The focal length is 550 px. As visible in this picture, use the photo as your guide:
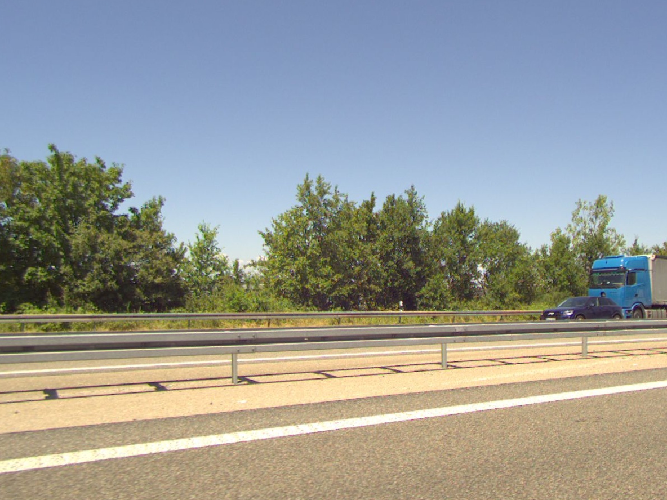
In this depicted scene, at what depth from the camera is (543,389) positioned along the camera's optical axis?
7.46 m

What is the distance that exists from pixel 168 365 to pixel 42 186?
70.9 feet

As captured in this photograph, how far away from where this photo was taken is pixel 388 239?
36668 mm

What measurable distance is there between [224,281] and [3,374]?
74.6 feet

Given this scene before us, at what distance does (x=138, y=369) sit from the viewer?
8716 millimetres

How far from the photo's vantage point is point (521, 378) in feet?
27.1

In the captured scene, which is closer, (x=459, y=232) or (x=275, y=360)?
(x=275, y=360)

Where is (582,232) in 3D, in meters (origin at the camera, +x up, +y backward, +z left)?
(1.52, -50.79, -22.99)

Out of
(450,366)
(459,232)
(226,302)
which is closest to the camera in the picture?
(450,366)

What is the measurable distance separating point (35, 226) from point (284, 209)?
14.1 m

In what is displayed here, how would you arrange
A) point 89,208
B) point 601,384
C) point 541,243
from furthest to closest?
point 541,243 > point 89,208 > point 601,384

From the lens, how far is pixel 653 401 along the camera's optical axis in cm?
691

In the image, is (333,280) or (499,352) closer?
(499,352)

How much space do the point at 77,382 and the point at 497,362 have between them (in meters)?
6.96

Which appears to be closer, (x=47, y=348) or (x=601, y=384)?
(x=47, y=348)

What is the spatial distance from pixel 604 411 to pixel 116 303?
25.7 meters

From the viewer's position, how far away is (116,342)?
7022 mm

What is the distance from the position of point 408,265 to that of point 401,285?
147 cm

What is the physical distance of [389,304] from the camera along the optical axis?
36.6 m

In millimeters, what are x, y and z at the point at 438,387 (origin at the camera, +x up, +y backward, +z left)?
(-1811, -7464, -1431)

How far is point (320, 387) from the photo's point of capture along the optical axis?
7.27 m

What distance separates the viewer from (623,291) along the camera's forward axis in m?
32.2

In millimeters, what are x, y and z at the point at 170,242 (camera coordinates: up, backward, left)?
(375, -31996, 9306)
